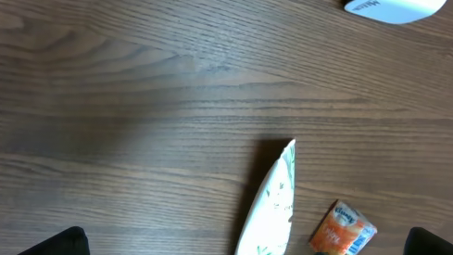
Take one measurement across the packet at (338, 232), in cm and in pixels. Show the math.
Physical size ≈ 5.6 cm
Edge pixels: (322, 221), (360, 247)
Size in the image = √((360 - 322)² + (247 - 221)²) = 46 px
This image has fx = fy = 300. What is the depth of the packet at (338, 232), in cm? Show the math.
Depth = focal length × physical size / size in the image = 300 × 5.6 / 46 = 36.5 cm
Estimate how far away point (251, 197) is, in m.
0.366
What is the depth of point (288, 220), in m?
0.342
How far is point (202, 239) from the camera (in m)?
0.361
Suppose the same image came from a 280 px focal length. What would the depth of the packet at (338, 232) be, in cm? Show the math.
Depth = focal length × physical size / size in the image = 280 × 5.6 / 46 = 34.1 cm
